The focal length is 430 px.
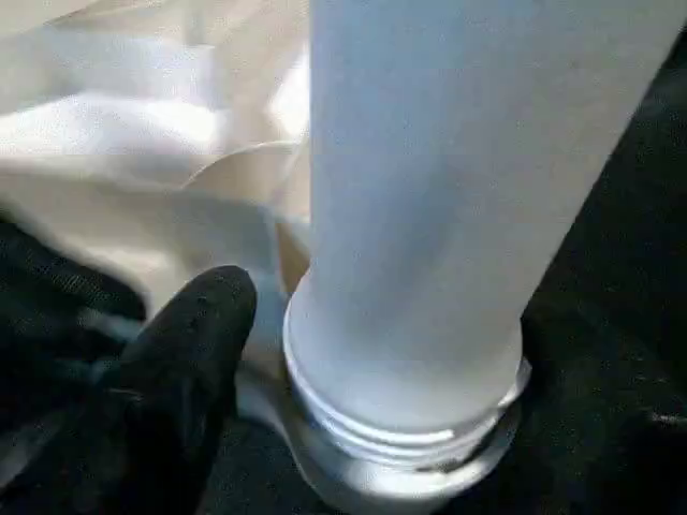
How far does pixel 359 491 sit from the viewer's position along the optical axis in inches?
3.19

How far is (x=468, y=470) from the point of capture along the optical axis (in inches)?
3.09

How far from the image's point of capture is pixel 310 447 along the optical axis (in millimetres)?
83

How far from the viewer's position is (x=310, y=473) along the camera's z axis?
0.083 m

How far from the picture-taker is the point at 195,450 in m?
0.061

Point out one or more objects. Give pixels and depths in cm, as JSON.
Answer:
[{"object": "round corner socket", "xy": [408, 472], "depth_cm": 8.0}]

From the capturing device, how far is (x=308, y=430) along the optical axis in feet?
0.273

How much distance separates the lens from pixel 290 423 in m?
0.084
